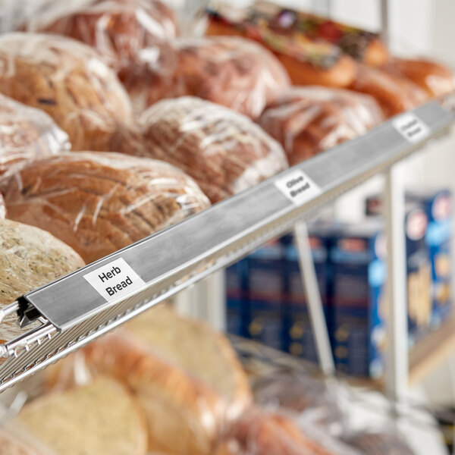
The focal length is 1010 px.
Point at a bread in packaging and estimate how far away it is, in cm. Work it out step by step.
Pixel: (167, 378)
Opposite edges: (89, 344), (243, 409)
Size in the image = √((243 - 89)² + (409 - 344)²) = 167 px
Physical size ≈ 22.0 cm
Distance from the camera = focal length · physical size / size in the image = 1010 · 22.0 / 167 = 133.1 cm
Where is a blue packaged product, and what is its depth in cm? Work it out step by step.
Pixel: (359, 299)
Opposite edges: (359, 226), (359, 374)
Size in the image = 374 - 226 = 148 px
Physical size ≈ 22.6 cm
Distance from the camera = focal length · physical size / size in the image = 1010 · 22.6 / 148 = 154.2 cm
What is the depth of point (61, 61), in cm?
88.0
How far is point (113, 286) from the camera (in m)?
0.71
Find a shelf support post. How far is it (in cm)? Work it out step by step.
Pixel: (396, 285)
Opposite edges: (394, 164), (396, 399)
Size in the image = √((396 - 394)² + (399 - 164)²) = 235 px
Physical size ≈ 31.6 cm
Distance from the camera = focal length · physical size / size in the image = 1010 · 31.6 / 235 = 135.8 cm
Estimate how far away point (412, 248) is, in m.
1.63
